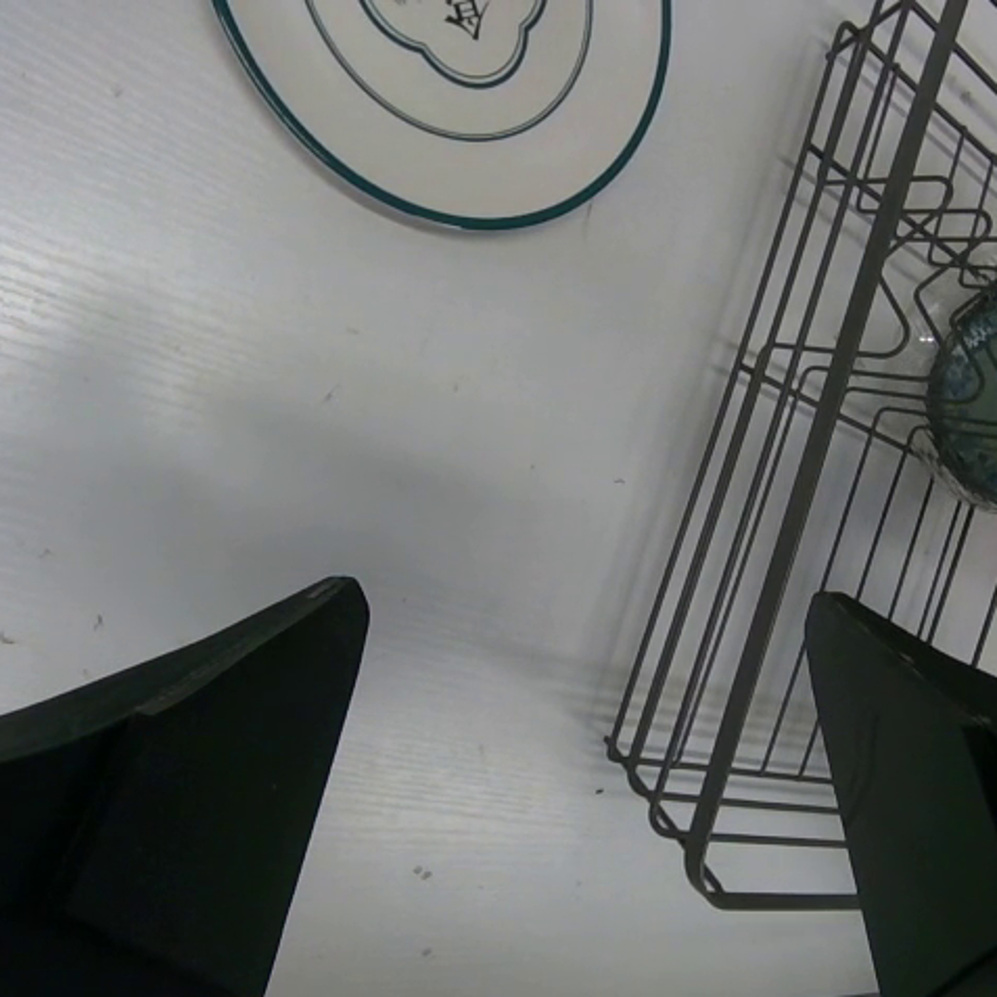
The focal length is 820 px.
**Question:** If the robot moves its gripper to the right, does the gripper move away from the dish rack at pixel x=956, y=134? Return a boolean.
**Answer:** false

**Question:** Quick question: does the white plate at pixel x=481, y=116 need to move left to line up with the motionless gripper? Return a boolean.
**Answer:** false

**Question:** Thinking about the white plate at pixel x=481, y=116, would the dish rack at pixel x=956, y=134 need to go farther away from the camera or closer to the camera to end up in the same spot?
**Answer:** closer

